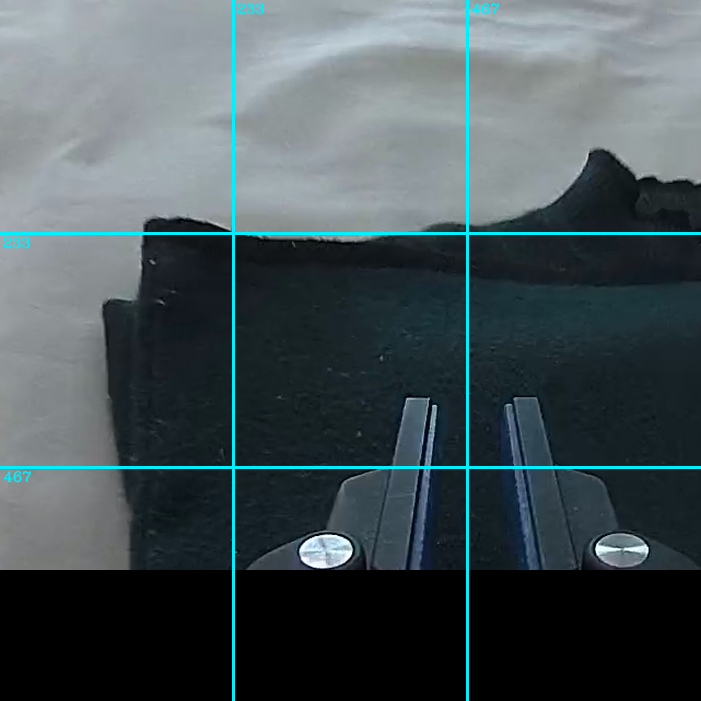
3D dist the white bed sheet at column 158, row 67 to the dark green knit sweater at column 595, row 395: 29 cm
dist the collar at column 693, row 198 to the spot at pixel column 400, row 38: 21 cm
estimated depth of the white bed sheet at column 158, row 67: 37 cm
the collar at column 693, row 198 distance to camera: 33 cm
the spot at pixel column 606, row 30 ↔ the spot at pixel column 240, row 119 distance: 32 cm
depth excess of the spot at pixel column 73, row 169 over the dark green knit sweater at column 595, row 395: 8 cm
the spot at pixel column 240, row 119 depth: 34 cm
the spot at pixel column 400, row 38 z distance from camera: 42 cm
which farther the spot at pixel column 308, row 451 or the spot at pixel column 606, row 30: the spot at pixel column 606, row 30
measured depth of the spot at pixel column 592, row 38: 47 cm
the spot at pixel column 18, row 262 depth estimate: 25 cm
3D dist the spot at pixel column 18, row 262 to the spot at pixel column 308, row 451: 15 cm
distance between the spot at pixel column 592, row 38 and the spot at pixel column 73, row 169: 38 cm
